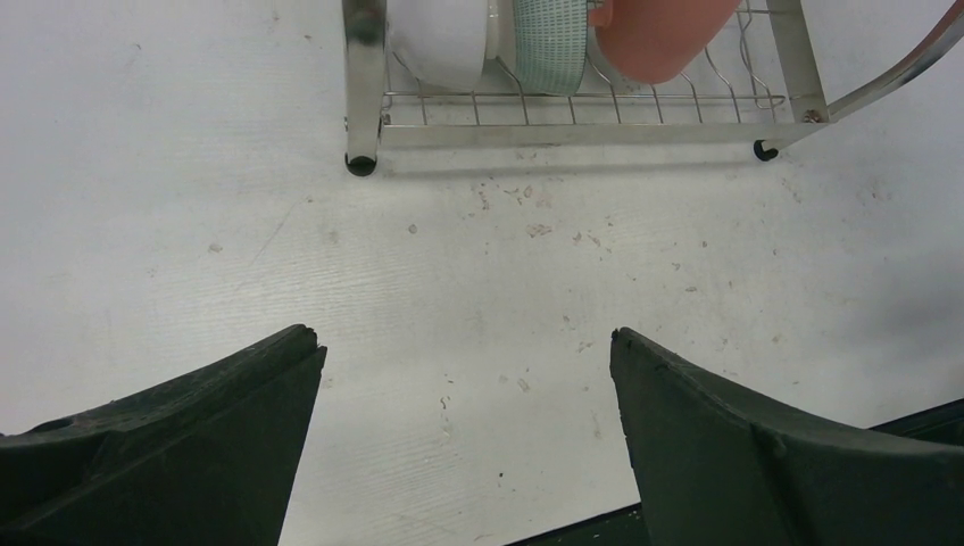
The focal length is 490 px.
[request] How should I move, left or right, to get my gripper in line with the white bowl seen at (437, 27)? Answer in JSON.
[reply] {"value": "left"}
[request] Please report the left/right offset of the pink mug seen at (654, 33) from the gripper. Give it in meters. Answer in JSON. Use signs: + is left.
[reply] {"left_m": -0.123}
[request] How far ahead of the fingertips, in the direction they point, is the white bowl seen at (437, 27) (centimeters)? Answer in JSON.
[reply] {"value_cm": 20.2}
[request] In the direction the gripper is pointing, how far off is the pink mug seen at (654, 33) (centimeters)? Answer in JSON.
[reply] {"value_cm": 26.6}
